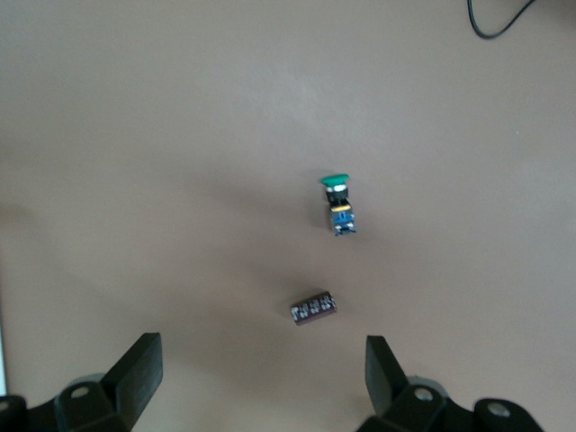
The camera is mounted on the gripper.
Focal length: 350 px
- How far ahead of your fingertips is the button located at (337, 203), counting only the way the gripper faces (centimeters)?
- I'd say 30 centimeters.
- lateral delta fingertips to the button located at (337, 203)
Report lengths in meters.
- Best guess: 0.08 meters right.
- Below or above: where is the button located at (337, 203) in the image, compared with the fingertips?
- In the image, the button located at (337, 203) is above the fingertips.
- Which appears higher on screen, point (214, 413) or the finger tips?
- The finger tips are higher in the photo.
